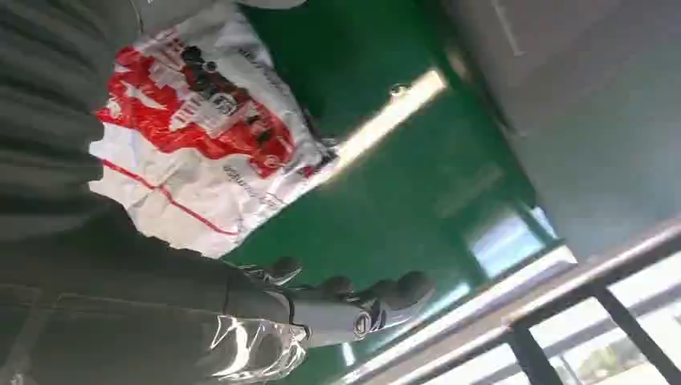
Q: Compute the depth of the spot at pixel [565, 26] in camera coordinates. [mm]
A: 165mm.
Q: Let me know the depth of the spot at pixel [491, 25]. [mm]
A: 156mm.
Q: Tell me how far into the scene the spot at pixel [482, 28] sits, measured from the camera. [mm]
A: 157mm.
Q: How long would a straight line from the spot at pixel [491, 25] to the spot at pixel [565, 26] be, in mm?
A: 42mm.
